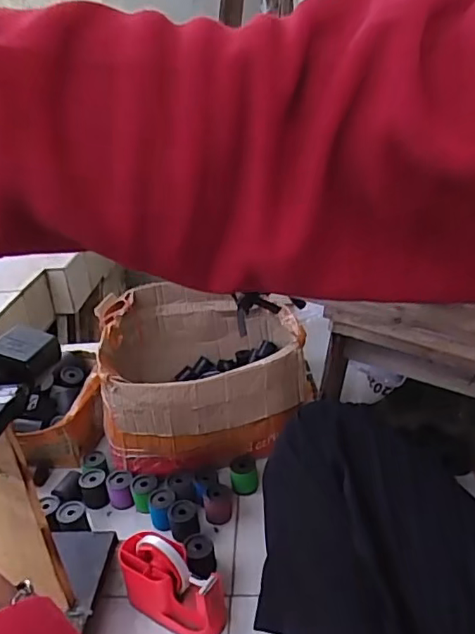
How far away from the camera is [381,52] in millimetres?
221

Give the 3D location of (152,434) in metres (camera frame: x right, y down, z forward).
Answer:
(-0.139, 0.193, 0.854)

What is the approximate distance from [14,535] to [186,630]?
0.825 feet

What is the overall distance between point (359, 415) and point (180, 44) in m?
0.860

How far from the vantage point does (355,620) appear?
49.4cm

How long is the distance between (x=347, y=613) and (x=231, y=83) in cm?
48.4

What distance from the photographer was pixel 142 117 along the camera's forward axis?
21.1 centimetres

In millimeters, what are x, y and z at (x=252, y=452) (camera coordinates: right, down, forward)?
(26, 238, 919)

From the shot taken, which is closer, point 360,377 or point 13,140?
point 13,140

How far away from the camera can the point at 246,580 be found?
2.486ft

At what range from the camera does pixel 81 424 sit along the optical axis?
96.0cm

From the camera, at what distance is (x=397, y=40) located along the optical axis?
220 mm

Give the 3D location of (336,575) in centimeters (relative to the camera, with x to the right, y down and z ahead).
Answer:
(9.9, 25.8, 51.8)

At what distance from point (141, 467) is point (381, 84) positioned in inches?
31.16

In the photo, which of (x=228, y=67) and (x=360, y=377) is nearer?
(x=228, y=67)

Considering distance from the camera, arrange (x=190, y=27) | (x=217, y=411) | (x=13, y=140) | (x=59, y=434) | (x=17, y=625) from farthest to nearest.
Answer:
(x=59, y=434) > (x=217, y=411) > (x=190, y=27) > (x=17, y=625) > (x=13, y=140)

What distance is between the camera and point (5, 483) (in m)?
0.553

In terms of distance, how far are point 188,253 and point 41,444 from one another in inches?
32.32

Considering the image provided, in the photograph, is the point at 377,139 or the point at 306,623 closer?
the point at 377,139

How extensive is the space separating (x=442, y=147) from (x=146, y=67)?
12.1cm

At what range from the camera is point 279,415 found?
90.3 cm

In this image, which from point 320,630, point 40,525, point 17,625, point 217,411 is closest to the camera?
point 17,625

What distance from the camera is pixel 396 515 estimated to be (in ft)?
1.763
